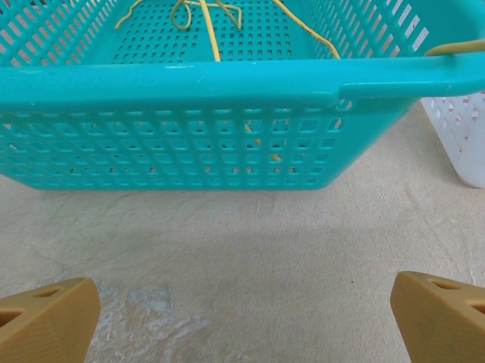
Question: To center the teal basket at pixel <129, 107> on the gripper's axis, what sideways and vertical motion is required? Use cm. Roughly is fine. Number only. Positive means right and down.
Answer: (-3, -5)

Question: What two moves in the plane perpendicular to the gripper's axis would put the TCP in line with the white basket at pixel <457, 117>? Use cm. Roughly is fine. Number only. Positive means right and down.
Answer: (+13, -3)

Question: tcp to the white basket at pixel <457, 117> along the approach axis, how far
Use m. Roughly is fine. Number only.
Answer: 0.10

